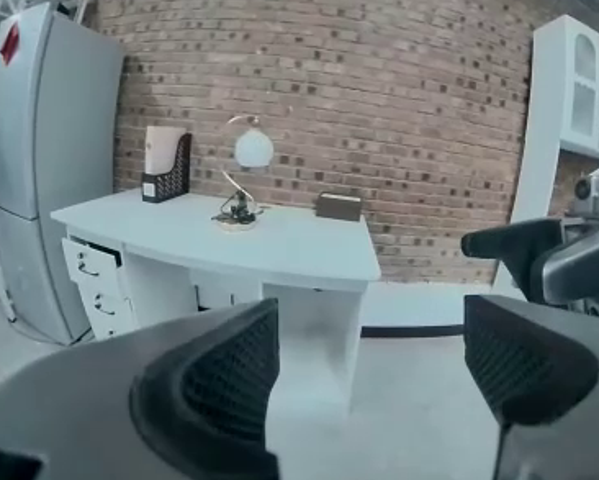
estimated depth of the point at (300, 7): 0.869 metres
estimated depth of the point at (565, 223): 0.134 metres
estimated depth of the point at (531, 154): 0.826 metres
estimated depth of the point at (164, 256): 0.734 metres
